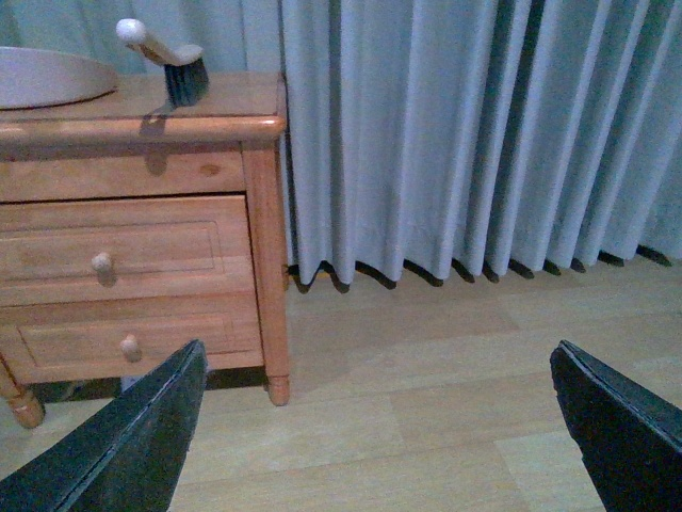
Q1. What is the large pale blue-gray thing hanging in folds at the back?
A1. It is a curtain.

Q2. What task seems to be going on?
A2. Unclear; the gripper is open and holding nothing

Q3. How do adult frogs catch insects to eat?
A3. Most of them flick out a sticky tongue to grab the insects.

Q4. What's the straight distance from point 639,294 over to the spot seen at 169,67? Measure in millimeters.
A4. The estimated distance from the spot seen at 169,67 to point 639,294 is 1174mm.

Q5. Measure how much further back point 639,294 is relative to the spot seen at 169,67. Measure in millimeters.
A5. The extra depth of point 639,294 over the spot seen at 169,67 is 525mm.

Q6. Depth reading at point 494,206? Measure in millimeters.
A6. Looking through the camera, point 494,206 is about 985mm away.

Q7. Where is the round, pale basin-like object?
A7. On top of the wooden cabinet

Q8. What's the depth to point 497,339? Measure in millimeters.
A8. From the lens, point 497,339 is about 940mm away.

